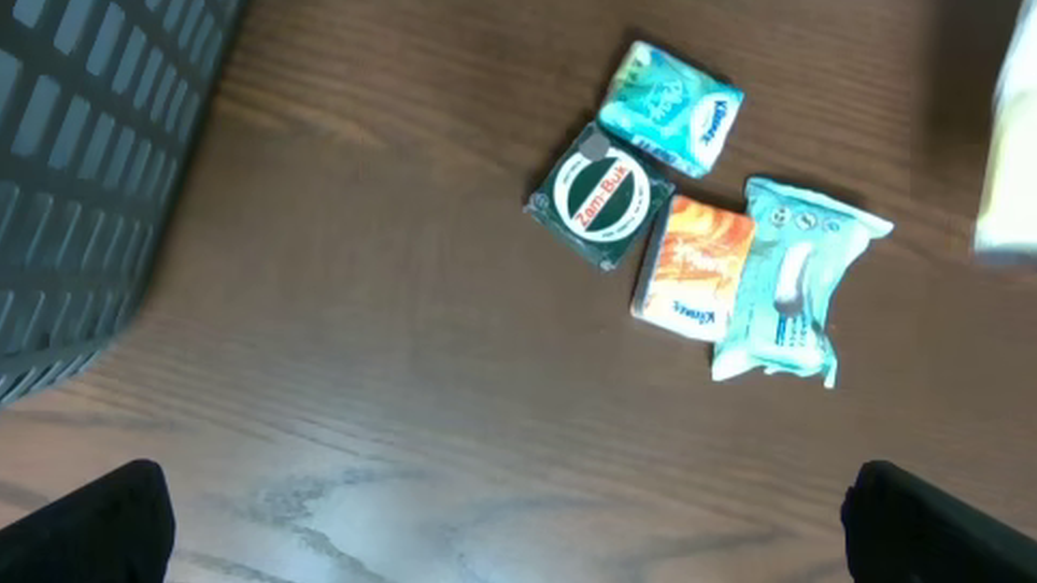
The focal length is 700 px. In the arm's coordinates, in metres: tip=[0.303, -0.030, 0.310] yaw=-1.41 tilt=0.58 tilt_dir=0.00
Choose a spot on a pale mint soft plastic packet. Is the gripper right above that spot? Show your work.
Pale mint soft plastic packet: at (814, 233)
Spot straight below the gripper: (443, 373)
Offset right in the image ≈ 0.210 m
Offset up in the image ≈ 0.081 m
Image right, in the arm's axes = (cos(yaw), sin(yaw)) = (cos(-1.41), sin(-1.41)) = (0.160, -0.987)
Image up, in the arm's axes = (-sin(yaw), cos(yaw)) = (0.987, 0.160)
Move = offset right × image right + offset up × image up = 0.210 × (0.160, -0.987) + 0.081 × (0.987, 0.160) = (0.114, -0.194) m
Goal = tip + move = (0.303, -0.030) + (0.114, -0.194) = (0.417, -0.224) m
Distance to move = √(0.114² + (-0.194)²) = 0.225 m
Lined up (within 0.02 m)? 0.225 ≥ 0.02, so no
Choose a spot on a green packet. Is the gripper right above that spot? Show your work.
Green packet: at (599, 198)
Spot straight below the gripper: (443, 373)
Offset right in the image ≈ 0.086 m
Offset up in the image ≈ 0.100 m
Image right, in the arm's axes = (cos(yaw), sin(yaw)) = (cos(-1.41), sin(-1.41)) = (0.160, -0.987)
Image up, in the arm's axes = (-sin(yaw), cos(yaw)) = (0.987, 0.160)
Move = offset right × image right + offset up × image up = 0.086 × (0.160, -0.987) + 0.100 × (0.987, 0.160) = (0.112, -0.069) m
Goal = tip + move = (0.303, -0.030) + (0.112, -0.069) = (0.415, -0.099) m
Distance to move = √(0.112² + (-0.069)²) = 0.132 m
Lined up (within 0.02 m)? 0.132 ≥ 0.02, so no
